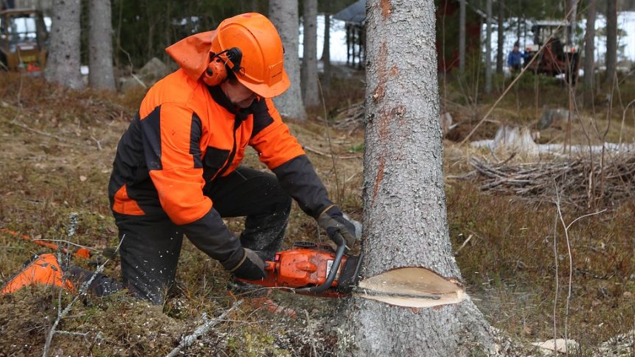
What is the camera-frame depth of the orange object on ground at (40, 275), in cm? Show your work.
Edges: (0, 291), (73, 285)
Real size parallel to the image plane ≈ 37.2 cm
Size in the image = √((73 − 0)² + (291 − 285)²) = 73 px
Focal length ≈ 590 px
Distance from the camera = focal length × real size ÷ size in the image = 590 × 37.2 ÷ 73 = 300.7 cm
